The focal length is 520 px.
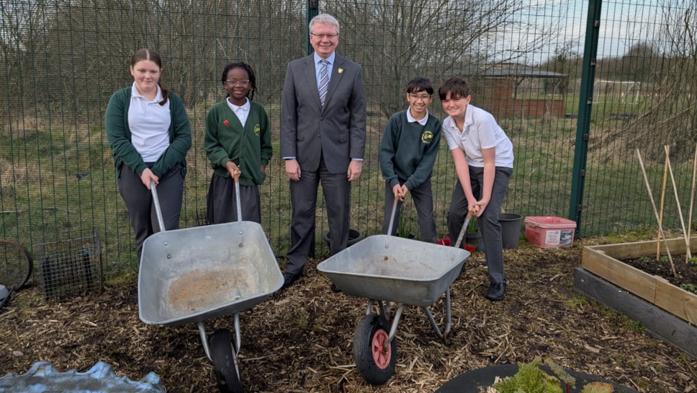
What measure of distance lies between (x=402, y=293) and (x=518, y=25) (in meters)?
3.50

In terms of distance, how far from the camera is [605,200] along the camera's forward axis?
6.25 metres

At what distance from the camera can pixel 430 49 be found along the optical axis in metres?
4.74

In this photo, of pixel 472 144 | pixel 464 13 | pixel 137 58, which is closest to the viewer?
pixel 137 58

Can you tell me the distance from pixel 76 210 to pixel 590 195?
19.0 feet

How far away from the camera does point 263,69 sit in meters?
4.29

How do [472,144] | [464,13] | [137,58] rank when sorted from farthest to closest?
[464,13]
[472,144]
[137,58]

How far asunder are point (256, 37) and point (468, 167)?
1.98 m

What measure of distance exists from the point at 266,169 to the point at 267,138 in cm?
192

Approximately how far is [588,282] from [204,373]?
107 inches

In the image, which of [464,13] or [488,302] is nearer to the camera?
[488,302]

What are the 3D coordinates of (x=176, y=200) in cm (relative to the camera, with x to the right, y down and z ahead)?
(-112, 2, 337)

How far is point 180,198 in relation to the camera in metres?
3.41

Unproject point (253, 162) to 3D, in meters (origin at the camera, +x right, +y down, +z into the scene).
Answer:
(-0.66, -0.23, 3.59)

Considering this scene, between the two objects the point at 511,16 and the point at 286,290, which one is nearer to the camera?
the point at 286,290

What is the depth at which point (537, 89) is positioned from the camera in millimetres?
5117

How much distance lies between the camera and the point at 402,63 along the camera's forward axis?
4.66m

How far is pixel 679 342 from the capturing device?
3051 mm

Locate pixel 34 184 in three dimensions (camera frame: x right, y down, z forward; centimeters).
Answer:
(-276, -10, 456)

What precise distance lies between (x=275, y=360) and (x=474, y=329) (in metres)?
1.27

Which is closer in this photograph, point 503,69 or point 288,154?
point 288,154

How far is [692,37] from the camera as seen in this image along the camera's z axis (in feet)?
18.8

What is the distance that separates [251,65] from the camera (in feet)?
13.9
